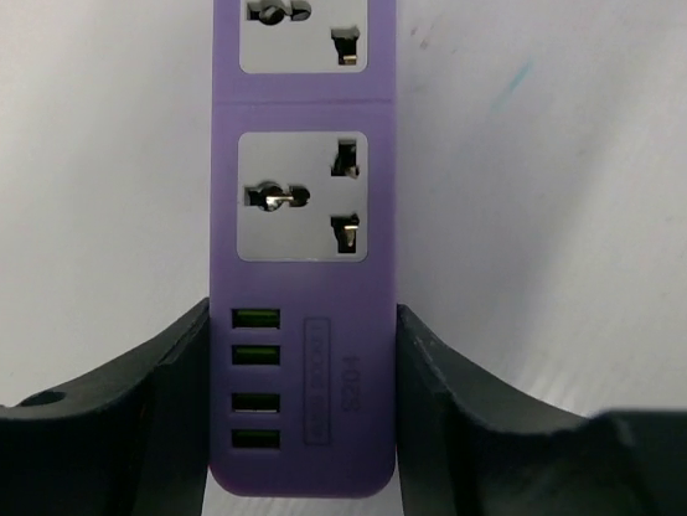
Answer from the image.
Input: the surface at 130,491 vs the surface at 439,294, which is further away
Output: the surface at 439,294
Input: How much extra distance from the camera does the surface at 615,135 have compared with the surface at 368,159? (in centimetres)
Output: about 2.9cm
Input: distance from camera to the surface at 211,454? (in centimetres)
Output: about 11.8cm
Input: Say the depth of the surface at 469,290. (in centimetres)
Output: about 14.9cm
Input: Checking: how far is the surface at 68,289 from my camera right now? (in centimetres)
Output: about 15.7cm
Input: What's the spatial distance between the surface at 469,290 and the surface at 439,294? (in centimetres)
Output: about 0.9cm
